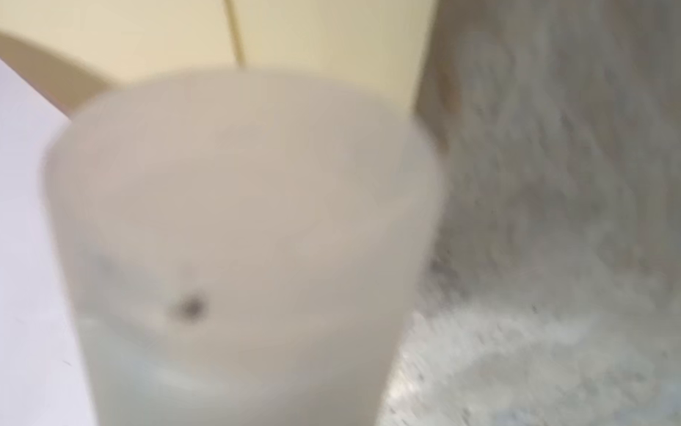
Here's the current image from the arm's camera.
pixel (505,169) distance from viewpoint = 14.3 centimeters.
pixel (524,32) observed depth = 13.7 centimeters.
depth of pixel (641,364) = 15.0 centimeters.
